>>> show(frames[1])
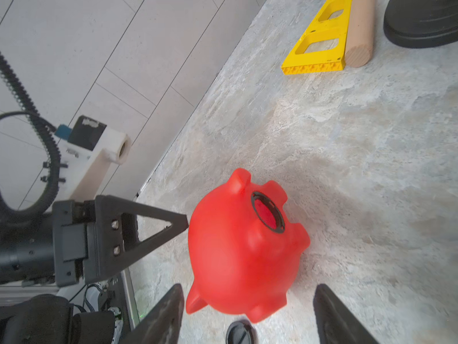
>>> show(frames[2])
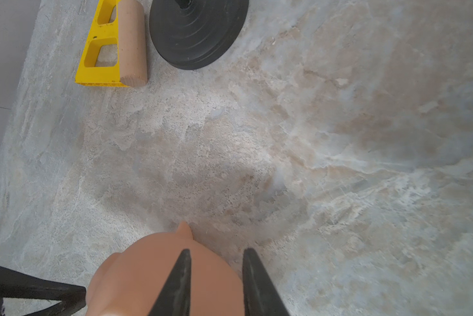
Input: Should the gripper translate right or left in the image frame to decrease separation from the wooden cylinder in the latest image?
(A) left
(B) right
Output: A
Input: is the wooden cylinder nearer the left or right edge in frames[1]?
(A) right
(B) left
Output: A
